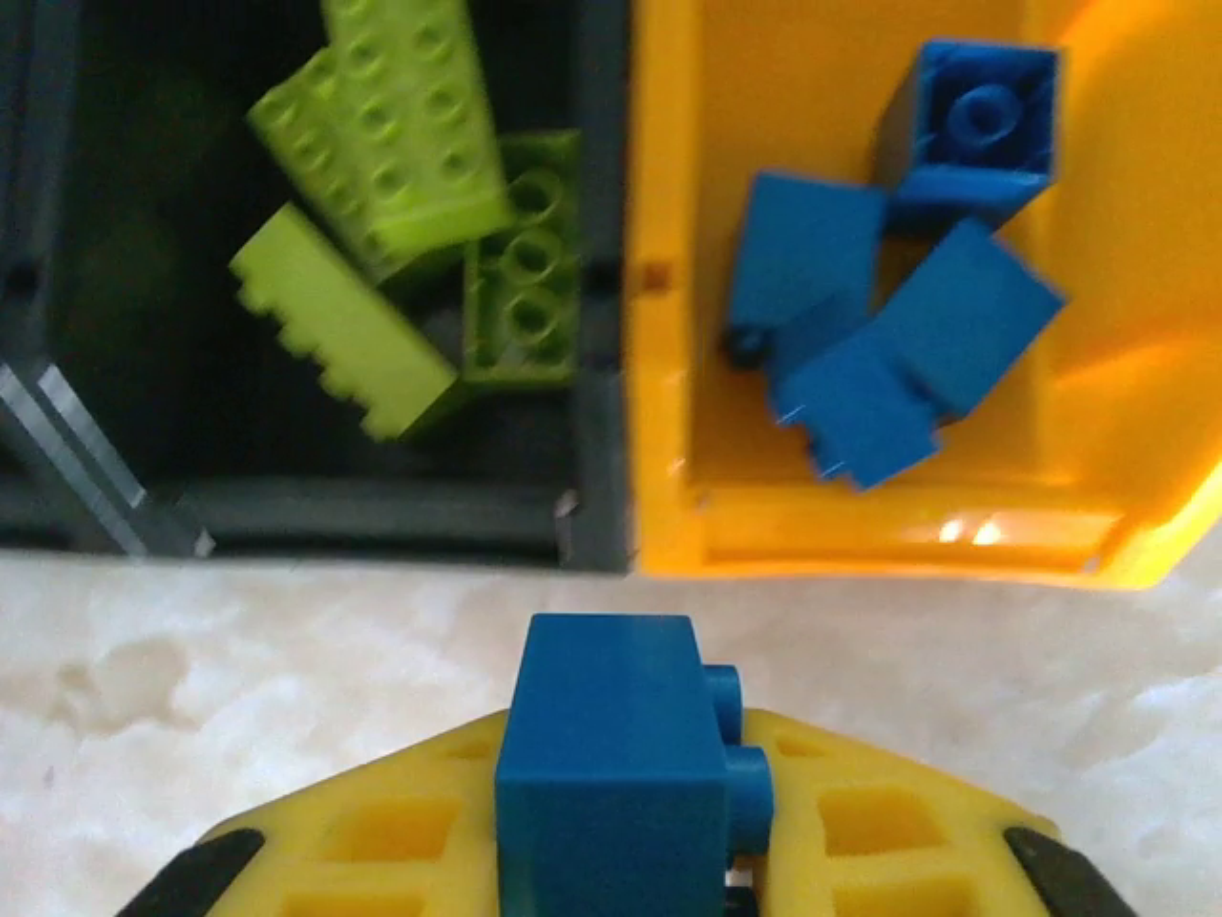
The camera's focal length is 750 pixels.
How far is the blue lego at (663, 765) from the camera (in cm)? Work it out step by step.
Physical size ~ 2.5 cm
Edge pixels: (497, 765), (768, 765)
Size in the image = 768 - 497 = 271 px
Distance = focal length * physical size / size in the image = 750 * 2.5 / 271 = 6.9 cm
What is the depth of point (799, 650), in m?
0.205
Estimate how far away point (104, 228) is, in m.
0.157
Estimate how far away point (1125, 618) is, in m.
0.201
